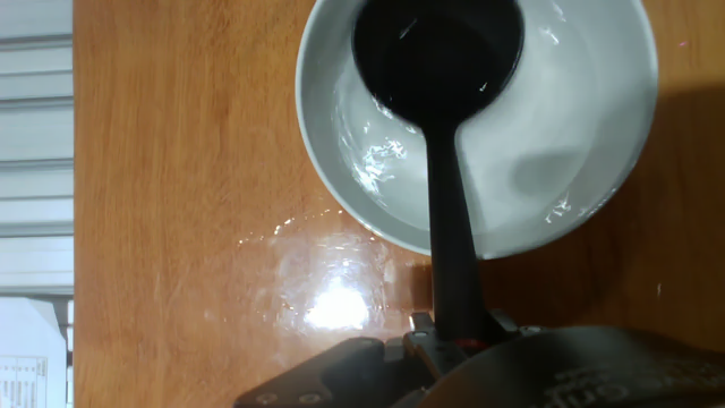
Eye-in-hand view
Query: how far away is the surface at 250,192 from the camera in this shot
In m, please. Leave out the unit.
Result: 0.350
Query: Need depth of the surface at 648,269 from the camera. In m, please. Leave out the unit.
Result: 0.325
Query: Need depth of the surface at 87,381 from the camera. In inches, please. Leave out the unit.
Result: 13.8
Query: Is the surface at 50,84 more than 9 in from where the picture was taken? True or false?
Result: True.
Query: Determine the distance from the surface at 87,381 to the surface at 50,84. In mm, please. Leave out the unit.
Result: 211
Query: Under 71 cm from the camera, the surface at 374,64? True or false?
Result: True.
